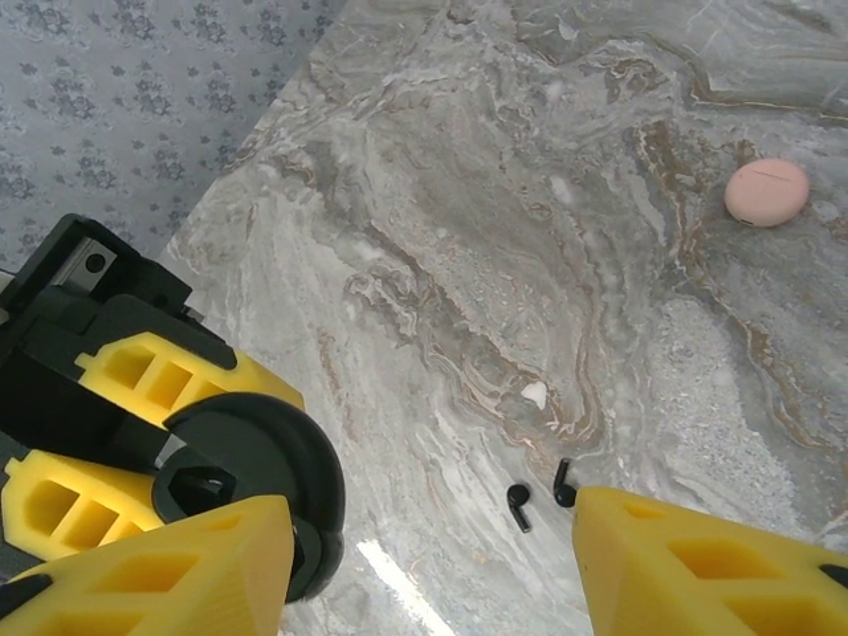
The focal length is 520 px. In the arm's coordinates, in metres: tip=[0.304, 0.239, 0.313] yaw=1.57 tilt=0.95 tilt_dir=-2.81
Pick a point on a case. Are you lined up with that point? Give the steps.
Case: at (253, 457)
Going straight down, the gripper lands at: (622, 541)
Offset right in the image: about -0.044 m
Offset up in the image: about 0.015 m
Image right, in the arm's axes = (cos(yaw), sin(yaw)) = (cos(1.57), sin(1.57)) = (0.001, 1.000)
Image up, in the arm's axes = (-sin(yaw), cos(yaw)) = (-1.000, 0.001)
Move = offset right * image right + offset up * image up = -0.044 * (0.001, 1.000) + 0.015 * (-1.000, 0.001) = (-0.015, -0.044) m
Target = tip + move = (0.304, 0.239) + (-0.015, -0.044) = (0.289, 0.195) m
Distance to move = sqrt((-0.015)^2 + (-0.044)^2) = 0.046 m
Lined up (within 0.02 m)? 0.046 >= 0.02, so no
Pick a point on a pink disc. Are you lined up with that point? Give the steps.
Pink disc: at (767, 192)
Going straight down, the gripper lands at: (622, 541)
Offset right in the image: about 0.136 m
Offset up in the image: about 0.216 m
Image right, in the arm's axes = (cos(yaw), sin(yaw)) = (cos(1.57), sin(1.57)) = (0.001, 1.000)
Image up, in the arm's axes = (-sin(yaw), cos(yaw)) = (-1.000, 0.001)
Move = offset right * image right + offset up * image up = 0.136 * (0.001, 1.000) + 0.216 * (-1.000, 0.001) = (-0.216, 0.136) m
Target = tip + move = (0.304, 0.239) + (-0.216, 0.136) = (0.088, 0.375) m
Distance to move = sqrt((-0.216)^2 + 0.136^2) = 0.255 m
Lined up (within 0.02 m)? 0.255 >= 0.02, so no
